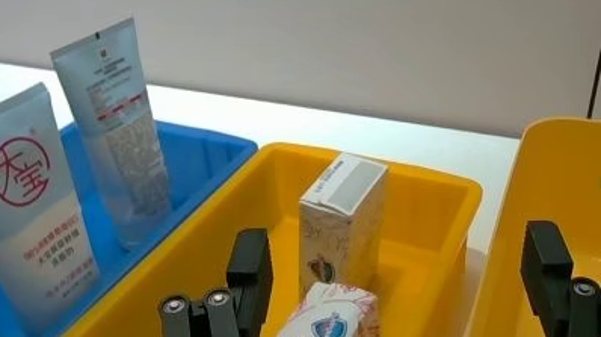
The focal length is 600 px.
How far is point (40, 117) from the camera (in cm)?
31.5
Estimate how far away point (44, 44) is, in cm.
75.3
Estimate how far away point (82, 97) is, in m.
0.372
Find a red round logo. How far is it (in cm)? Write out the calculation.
Pixel: (20, 162)
Opposite edges: (20, 136), (20, 206)
Apparent size = 206 − 136 = 70 px
True size ≈ 3.8 cm
Depth = focal length × true size / apparent size = 600 × 3.8 / 70 = 32.6 cm
